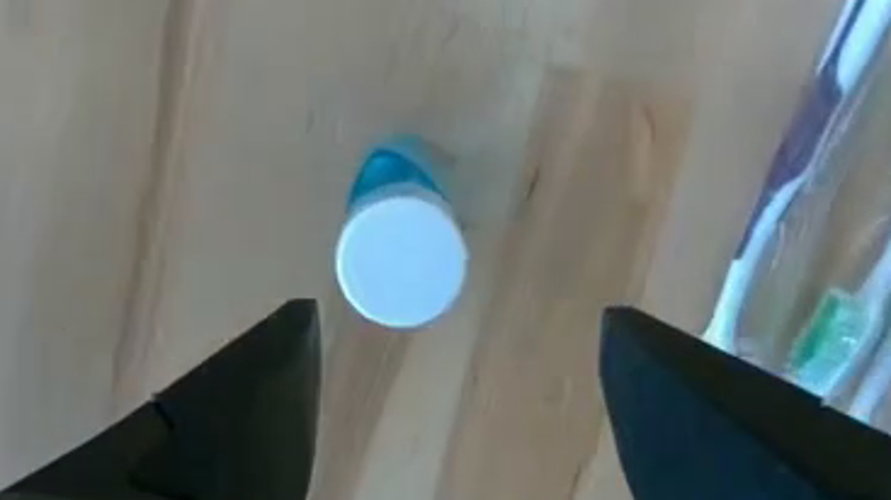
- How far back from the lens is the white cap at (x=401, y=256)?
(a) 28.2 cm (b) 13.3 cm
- b
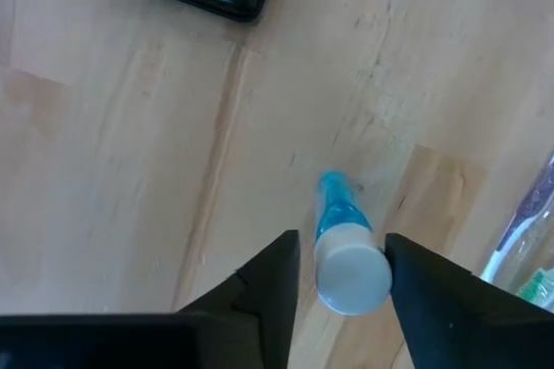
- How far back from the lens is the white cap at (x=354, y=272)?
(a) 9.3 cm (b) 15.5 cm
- a
